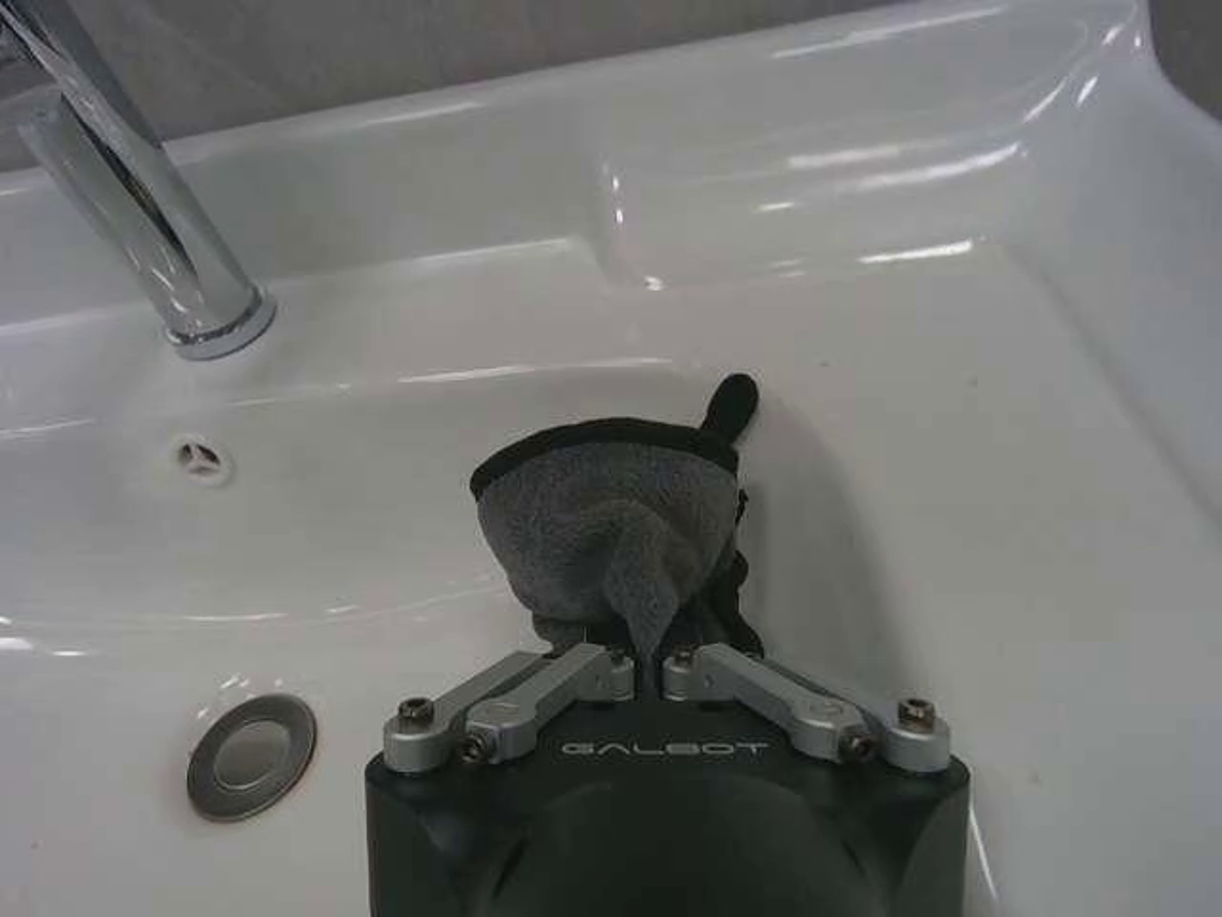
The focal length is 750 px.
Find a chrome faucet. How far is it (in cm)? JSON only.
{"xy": [79, 123], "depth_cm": 27.3}
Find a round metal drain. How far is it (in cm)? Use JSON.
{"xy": [252, 755], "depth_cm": 33.8}
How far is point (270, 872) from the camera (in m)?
0.299
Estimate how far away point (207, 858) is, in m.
0.308
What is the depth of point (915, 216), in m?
0.308
